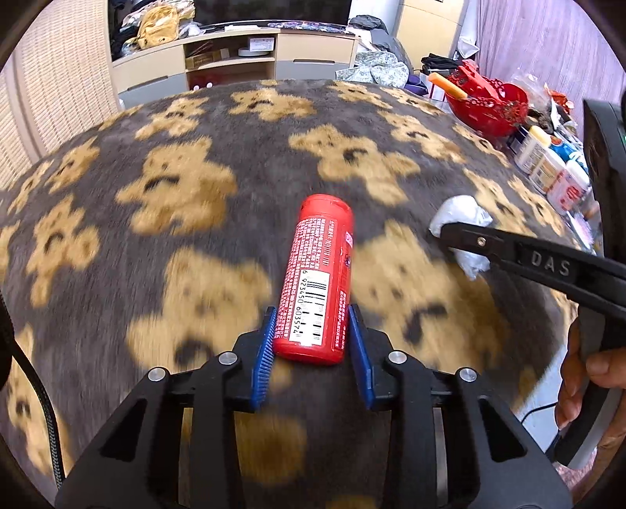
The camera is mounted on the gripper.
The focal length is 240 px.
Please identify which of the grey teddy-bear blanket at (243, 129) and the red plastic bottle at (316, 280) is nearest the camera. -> red plastic bottle
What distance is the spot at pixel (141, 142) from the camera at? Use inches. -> 8
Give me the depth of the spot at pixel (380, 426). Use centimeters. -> 9
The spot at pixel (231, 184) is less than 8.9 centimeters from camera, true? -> no
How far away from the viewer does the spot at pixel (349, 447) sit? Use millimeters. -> 87
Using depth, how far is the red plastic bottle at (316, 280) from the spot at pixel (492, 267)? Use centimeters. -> 15
